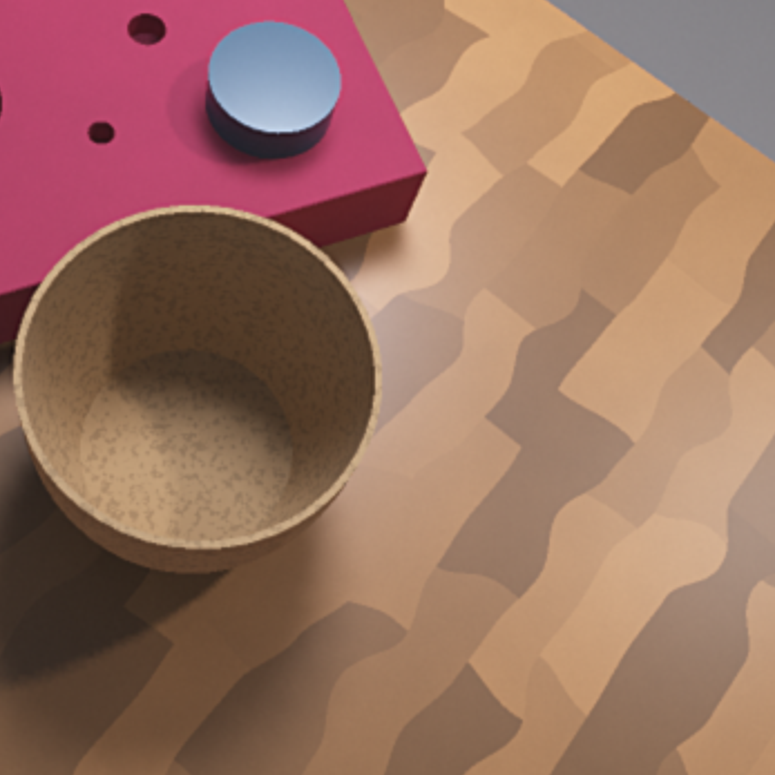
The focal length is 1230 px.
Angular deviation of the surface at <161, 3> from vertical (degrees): 89°
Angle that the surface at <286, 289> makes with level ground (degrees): 84°
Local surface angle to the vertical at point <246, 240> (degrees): 1°
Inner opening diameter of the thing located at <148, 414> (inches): 4 inches
